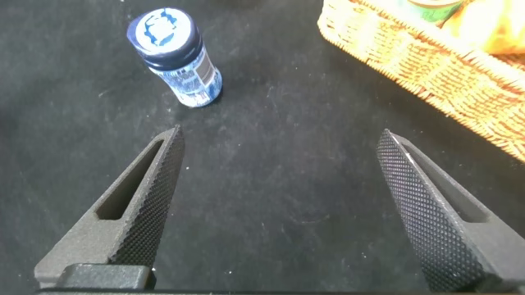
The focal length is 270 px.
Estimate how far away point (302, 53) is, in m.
0.266
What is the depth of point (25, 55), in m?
0.316
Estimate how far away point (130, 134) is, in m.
0.264
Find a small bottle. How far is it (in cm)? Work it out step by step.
Pixel: (165, 37)
Endpoints: (155, 73), (202, 39)
Span in pixels = sqrt((202 - 155)^2 + (73 - 39)^2) = 58 px
Physical span: about 4.5 cm
Distance = focal length * physical span / span in pixels = 270 * 4.5 / 58 = 20.9 cm
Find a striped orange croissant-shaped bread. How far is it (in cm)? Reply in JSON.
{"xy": [487, 24], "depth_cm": 20.2}
